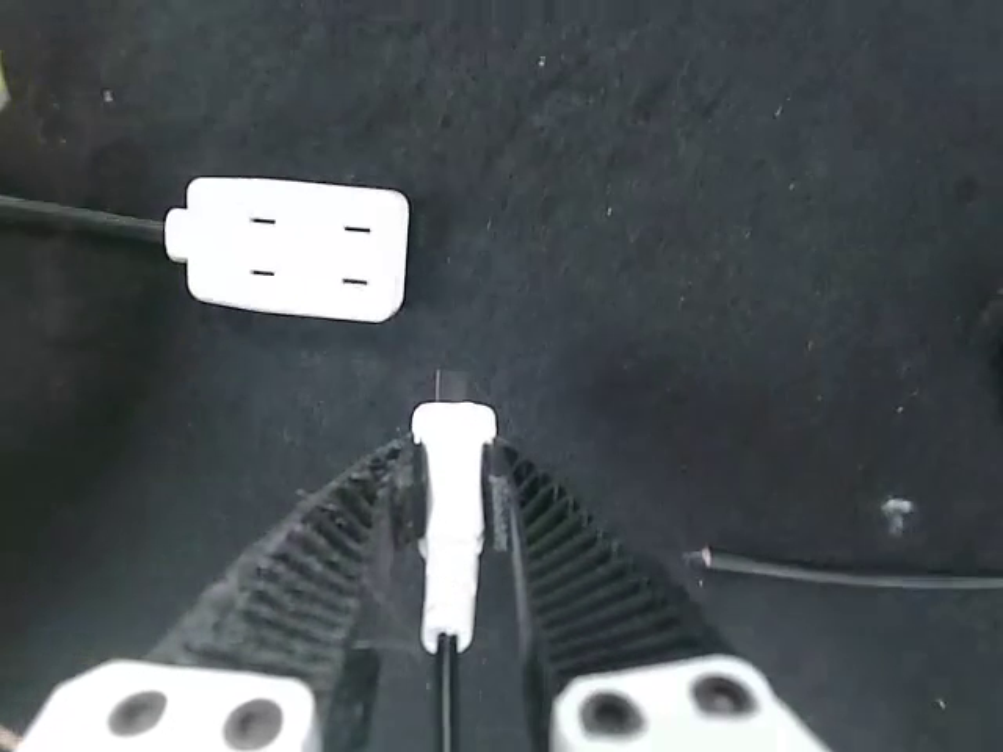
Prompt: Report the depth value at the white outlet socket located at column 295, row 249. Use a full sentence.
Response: Measured from the camera, the white outlet socket located at column 295, row 249 is 16.0 cm away.

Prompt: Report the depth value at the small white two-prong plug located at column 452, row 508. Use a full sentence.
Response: Measured from the camera, the small white two-prong plug located at column 452, row 508 is 12.6 cm away.

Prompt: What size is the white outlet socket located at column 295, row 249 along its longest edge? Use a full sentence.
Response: The maximum extent of the white outlet socket located at column 295, row 249 is roughly 5.6 cm.

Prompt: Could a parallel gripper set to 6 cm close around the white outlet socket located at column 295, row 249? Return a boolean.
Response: true

